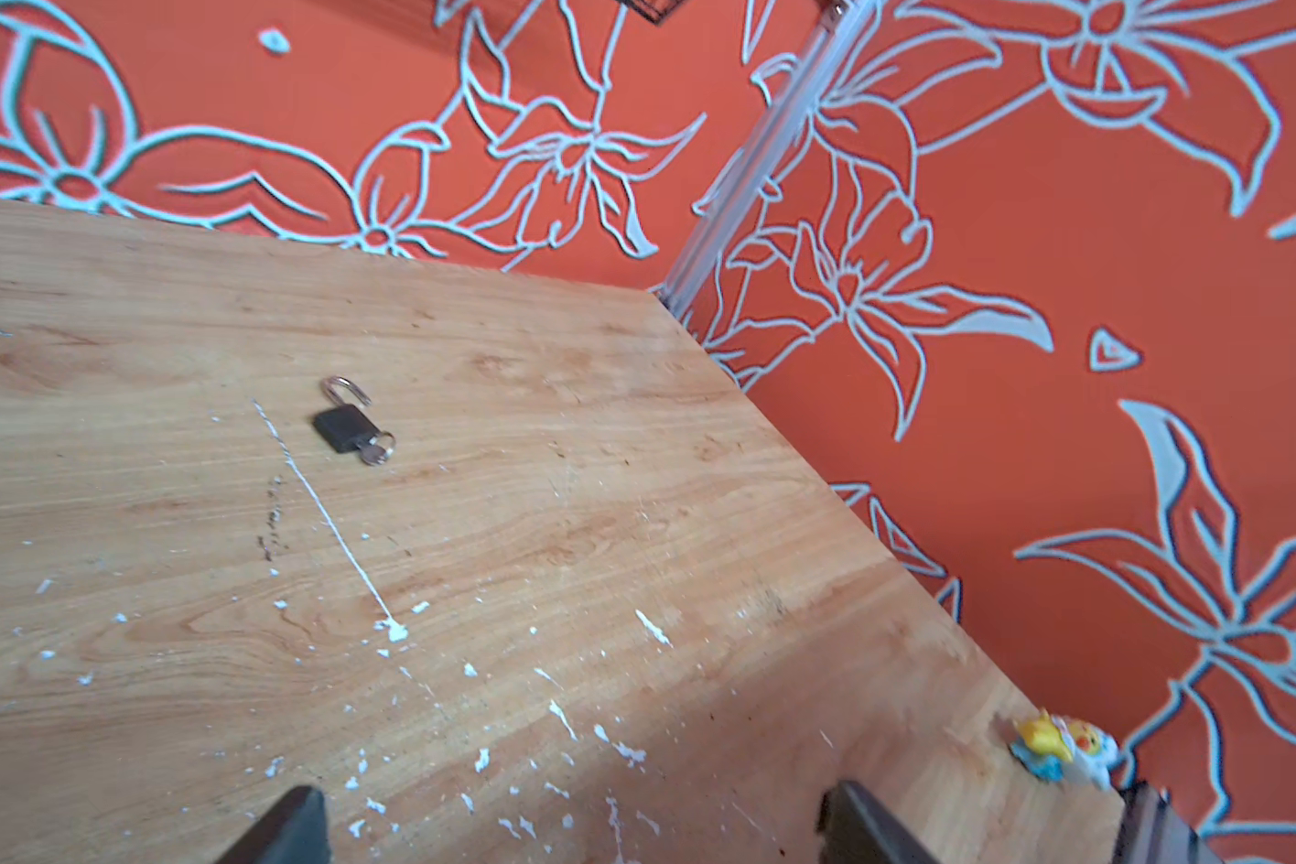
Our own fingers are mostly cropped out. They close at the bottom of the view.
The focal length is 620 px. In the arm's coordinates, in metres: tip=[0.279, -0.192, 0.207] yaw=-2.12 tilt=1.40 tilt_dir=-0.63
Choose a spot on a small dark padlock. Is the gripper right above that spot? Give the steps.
Small dark padlock: at (346, 425)
Going straight down, the gripper lands: below the image
Error right in the image ≈ -0.071 m
Error up in the image ≈ 0.288 m
Image right, in the arm's axes = (cos(yaw), sin(yaw)) = (cos(-2.12), sin(-2.12)) = (-0.522, -0.853)
Image up, in the arm's axes = (-sin(yaw), cos(yaw)) = (0.853, -0.522)
Move = error right × image right + error up × image up = -0.071 × (-0.522, -0.853) + 0.288 × (0.853, -0.522) = (0.283, -0.090) m
New position = tip + move = (0.279, -0.192) + (0.283, -0.090) = (0.562, -0.282) m
Distance to move = √(0.283² + (-0.090)²) = 0.297 m
Lined up (within 0.02 m)? 0.297 ≥ 0.02, so no
